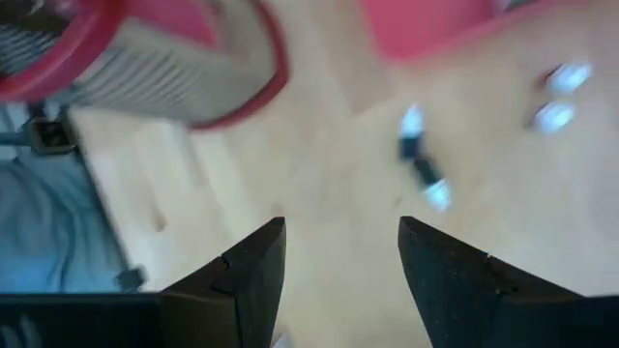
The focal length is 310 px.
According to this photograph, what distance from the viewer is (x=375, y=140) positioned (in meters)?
0.302

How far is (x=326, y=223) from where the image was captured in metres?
0.332

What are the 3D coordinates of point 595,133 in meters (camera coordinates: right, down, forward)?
(0.222, -0.032, 0.241)

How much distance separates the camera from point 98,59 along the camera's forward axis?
178 millimetres

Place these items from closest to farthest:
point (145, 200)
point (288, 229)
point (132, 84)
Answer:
point (132, 84) < point (288, 229) < point (145, 200)

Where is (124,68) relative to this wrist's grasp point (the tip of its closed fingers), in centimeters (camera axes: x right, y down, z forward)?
(-12.8, -8.6, 8.6)

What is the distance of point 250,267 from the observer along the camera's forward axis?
68mm

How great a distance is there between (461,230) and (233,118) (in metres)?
0.261

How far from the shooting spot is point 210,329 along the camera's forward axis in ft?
0.155

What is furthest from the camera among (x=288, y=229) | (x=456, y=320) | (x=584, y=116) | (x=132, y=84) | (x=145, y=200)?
(x=145, y=200)

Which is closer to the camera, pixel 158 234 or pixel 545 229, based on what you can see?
pixel 545 229

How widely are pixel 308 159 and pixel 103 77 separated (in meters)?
0.191

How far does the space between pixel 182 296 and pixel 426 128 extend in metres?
0.279

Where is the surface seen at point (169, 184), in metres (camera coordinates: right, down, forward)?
(-0.183, 0.012, 0.404)

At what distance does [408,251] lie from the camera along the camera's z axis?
9.7 cm

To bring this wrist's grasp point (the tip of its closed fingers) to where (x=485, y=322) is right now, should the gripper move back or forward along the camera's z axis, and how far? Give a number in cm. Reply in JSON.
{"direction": "back", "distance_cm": 4.8}

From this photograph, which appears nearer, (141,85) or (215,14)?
(141,85)

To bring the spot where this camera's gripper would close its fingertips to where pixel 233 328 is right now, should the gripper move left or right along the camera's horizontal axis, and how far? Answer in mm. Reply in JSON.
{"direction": "left", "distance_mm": 25}

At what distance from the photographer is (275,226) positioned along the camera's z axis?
96mm

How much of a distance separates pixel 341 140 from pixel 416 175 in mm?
79

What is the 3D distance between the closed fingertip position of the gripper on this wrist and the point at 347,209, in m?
0.215

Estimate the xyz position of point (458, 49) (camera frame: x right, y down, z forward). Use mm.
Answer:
(127, -107, 265)

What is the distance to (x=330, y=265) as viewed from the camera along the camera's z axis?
1.107 ft

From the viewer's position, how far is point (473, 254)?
0.245ft

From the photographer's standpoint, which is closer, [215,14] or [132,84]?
[132,84]

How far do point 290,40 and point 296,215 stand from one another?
18.4 cm

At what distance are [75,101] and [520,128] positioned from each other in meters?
0.338
